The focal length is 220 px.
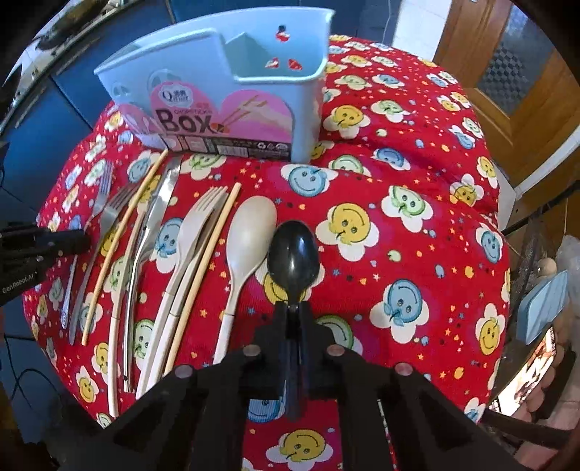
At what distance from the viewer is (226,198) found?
0.143 meters

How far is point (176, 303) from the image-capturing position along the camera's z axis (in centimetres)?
12.4

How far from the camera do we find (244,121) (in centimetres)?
12.9

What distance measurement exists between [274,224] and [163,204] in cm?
9.2

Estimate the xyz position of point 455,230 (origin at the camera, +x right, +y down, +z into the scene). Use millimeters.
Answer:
(125, -16, 134)

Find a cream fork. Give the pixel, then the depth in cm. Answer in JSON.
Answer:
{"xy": [196, 232], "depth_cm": 13.1}

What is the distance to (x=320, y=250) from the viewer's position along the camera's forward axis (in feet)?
0.443

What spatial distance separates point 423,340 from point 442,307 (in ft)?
0.085

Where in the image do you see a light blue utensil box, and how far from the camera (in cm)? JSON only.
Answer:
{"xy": [254, 105], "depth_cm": 11.5}

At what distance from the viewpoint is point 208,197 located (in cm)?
14.2

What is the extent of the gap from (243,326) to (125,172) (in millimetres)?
192

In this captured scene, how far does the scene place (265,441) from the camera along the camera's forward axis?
100 mm

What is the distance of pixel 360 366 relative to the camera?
0.064m

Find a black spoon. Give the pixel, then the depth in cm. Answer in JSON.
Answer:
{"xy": [294, 257], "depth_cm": 12.1}

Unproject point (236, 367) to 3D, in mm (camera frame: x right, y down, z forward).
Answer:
(-18, 38, 64)

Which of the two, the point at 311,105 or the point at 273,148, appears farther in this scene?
the point at 273,148

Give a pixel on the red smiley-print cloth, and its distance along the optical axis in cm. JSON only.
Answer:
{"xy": [417, 225], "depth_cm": 13.7}

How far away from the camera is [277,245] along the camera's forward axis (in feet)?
0.414

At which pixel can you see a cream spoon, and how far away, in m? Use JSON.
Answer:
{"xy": [250, 232], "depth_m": 0.132}

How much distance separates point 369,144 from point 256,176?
10.7 centimetres

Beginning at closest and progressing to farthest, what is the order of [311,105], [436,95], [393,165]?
[311,105] → [393,165] → [436,95]

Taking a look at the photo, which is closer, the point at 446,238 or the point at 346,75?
the point at 446,238
